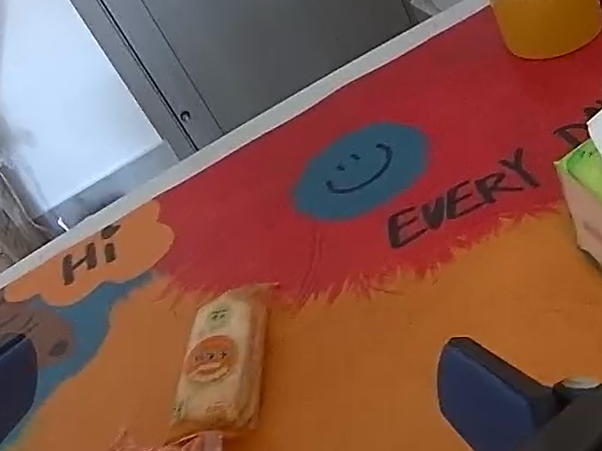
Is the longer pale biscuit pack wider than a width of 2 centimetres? Yes
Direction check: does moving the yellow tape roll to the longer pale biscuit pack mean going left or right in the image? Left
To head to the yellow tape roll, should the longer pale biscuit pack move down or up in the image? Up
